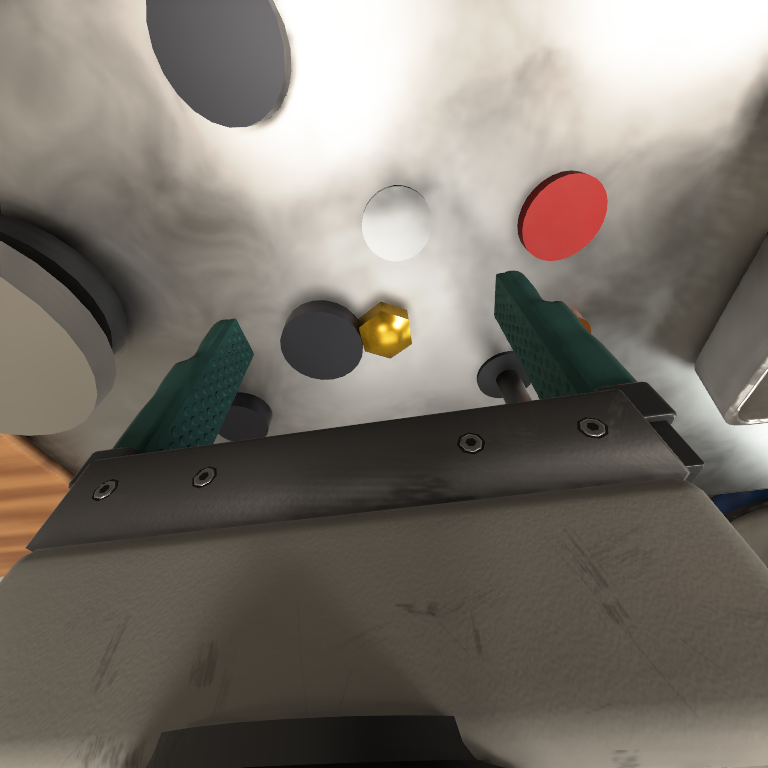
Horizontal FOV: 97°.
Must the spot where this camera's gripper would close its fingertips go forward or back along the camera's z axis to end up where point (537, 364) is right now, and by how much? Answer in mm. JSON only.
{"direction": "back", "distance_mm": 43}

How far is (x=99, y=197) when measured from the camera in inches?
8.27

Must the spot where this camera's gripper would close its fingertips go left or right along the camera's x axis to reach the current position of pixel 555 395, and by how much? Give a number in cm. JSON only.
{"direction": "right", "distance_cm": 5.6}

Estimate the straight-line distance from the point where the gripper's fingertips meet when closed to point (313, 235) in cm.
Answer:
11.2

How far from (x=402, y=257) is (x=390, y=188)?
43mm

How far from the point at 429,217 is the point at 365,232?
42 mm

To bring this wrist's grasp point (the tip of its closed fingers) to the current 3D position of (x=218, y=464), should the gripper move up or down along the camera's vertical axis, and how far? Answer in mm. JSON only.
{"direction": "down", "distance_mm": 45}

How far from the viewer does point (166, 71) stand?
161 millimetres

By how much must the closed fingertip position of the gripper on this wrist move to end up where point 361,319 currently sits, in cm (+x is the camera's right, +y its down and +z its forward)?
(-1.0, -2.1, 11.5)

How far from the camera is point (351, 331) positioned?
0.842 feet

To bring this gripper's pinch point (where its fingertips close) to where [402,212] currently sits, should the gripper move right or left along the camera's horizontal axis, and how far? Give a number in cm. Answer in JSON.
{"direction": "right", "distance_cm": 2.0}

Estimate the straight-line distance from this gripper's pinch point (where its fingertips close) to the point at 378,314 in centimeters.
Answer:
10.3

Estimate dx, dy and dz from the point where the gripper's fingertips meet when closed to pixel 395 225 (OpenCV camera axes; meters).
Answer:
(0.015, -0.074, 0.072)

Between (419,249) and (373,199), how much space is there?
44 mm

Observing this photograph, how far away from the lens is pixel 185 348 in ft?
0.93

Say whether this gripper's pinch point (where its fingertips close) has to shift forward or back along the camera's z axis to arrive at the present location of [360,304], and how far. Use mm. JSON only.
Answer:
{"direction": "forward", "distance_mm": 112}

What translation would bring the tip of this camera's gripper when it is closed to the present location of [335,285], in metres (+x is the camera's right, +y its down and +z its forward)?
(-0.028, -0.043, 0.102)

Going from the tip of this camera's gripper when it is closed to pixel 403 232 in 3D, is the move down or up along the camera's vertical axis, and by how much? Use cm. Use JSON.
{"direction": "up", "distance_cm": 7.1}

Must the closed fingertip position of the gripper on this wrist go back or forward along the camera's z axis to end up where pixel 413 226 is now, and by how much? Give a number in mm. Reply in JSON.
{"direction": "forward", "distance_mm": 73}

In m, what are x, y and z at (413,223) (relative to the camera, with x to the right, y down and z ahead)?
(0.019, -0.104, 0.221)
